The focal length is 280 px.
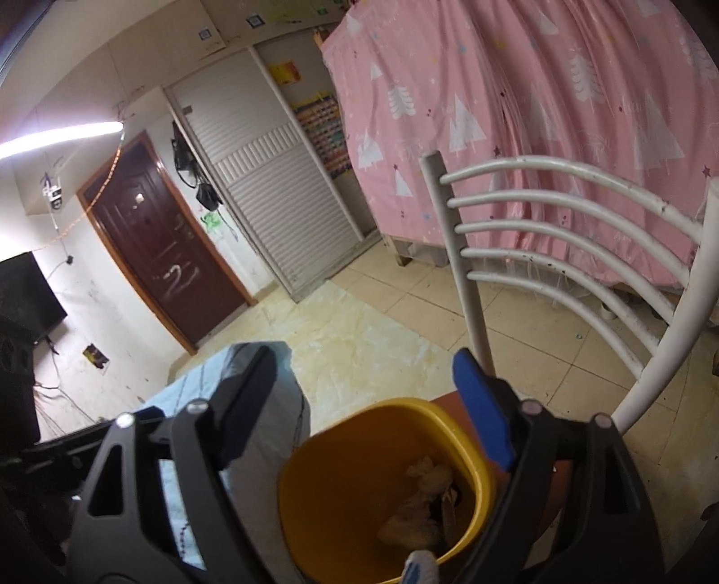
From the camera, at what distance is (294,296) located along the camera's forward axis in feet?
6.997

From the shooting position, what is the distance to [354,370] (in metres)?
1.297

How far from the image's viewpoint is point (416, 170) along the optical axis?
121.1 cm

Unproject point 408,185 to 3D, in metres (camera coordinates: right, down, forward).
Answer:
(0.221, -0.487, 1.306)

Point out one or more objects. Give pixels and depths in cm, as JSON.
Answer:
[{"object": "trash", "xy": [423, 499], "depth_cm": 33.9}, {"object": "slatted white wardrobe door", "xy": [279, 197], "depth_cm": 189.9}, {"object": "dark brown door", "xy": [157, 242], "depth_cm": 202.8}]

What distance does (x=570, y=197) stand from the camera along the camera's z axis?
186 millimetres

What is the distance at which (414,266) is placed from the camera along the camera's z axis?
179.6 cm

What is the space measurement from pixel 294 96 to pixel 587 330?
7.825 ft

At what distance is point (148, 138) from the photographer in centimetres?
166.4

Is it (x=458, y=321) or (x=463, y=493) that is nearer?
(x=463, y=493)

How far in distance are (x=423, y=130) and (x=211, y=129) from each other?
1.474 m

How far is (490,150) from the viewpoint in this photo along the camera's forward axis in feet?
2.808

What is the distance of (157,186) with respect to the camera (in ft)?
6.213

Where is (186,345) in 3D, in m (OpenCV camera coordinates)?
(-1.767, 0.616, 2.288)

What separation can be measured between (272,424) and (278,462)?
0.180 ft

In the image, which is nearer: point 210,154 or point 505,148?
point 505,148

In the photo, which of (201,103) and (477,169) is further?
(201,103)

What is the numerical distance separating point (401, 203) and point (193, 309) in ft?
7.140
